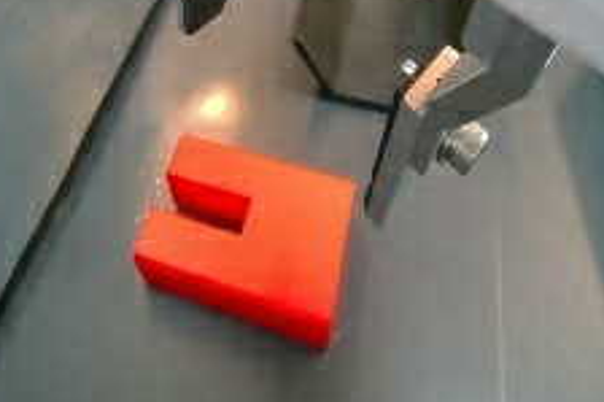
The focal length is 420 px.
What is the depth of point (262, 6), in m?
0.33
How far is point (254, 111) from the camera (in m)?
0.28
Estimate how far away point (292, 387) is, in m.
0.20
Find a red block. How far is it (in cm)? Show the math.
Location: (276, 257)
Edges: (153, 213), (340, 265)
Span in pixels = sqrt((340 - 153)**2 + (265 - 213)**2) = 194 px
Real span ~ 9.7 cm
Distance = focal length * real span / span in pixels = 420 * 9.7 / 194 = 21.0 cm
